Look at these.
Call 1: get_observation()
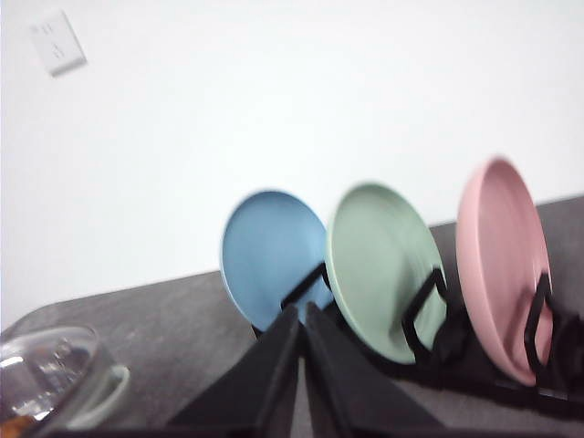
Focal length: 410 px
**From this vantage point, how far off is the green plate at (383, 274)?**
0.483 m

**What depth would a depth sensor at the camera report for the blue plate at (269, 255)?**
0.576 m

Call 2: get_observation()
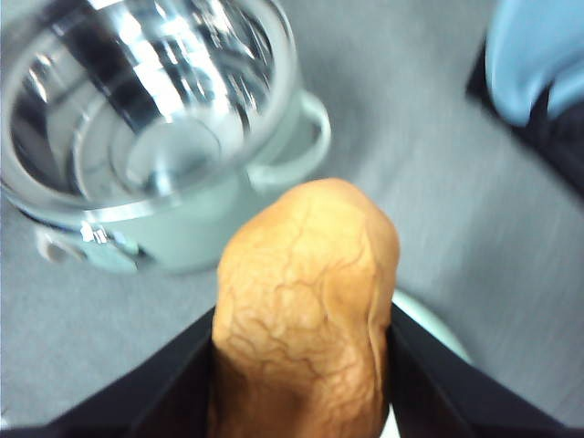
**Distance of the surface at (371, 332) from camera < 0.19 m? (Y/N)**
Y

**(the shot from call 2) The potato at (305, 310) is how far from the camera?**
0.091 m

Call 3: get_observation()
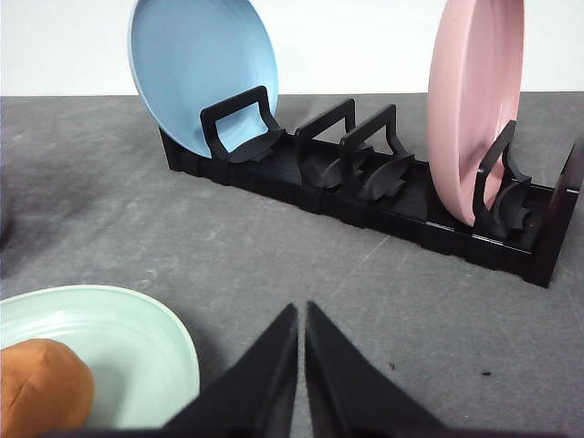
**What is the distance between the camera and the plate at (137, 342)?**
0.263 m

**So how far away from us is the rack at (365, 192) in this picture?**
0.367 m

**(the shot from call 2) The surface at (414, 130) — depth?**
0.409 m

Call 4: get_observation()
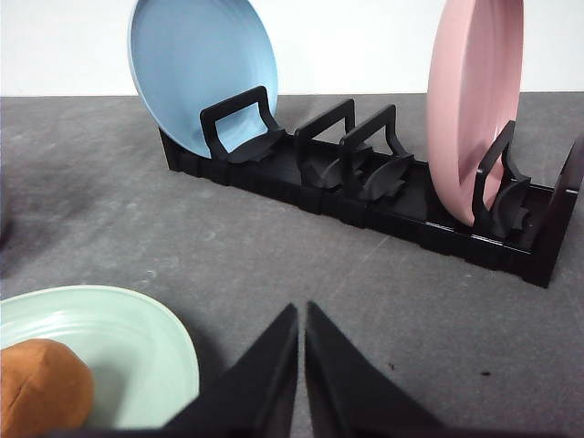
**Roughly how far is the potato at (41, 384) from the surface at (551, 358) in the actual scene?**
0.274 m

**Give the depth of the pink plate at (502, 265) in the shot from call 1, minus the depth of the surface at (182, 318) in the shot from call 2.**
0.057 m

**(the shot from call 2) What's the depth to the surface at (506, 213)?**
0.366 m

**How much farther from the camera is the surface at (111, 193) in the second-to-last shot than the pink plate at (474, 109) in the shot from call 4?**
0.081 m

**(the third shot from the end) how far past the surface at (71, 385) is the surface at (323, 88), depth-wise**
0.093 m

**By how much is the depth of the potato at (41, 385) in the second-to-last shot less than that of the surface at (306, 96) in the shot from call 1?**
0.533 m

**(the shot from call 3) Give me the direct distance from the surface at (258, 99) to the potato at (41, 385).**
0.379 m

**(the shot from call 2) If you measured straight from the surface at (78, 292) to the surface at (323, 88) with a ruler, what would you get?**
0.315 m

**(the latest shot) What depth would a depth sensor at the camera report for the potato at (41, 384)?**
0.190 m

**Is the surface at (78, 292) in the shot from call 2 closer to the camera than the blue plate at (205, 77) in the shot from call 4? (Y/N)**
Y

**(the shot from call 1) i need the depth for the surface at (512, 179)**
0.423 m

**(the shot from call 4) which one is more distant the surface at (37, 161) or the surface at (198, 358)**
the surface at (37, 161)

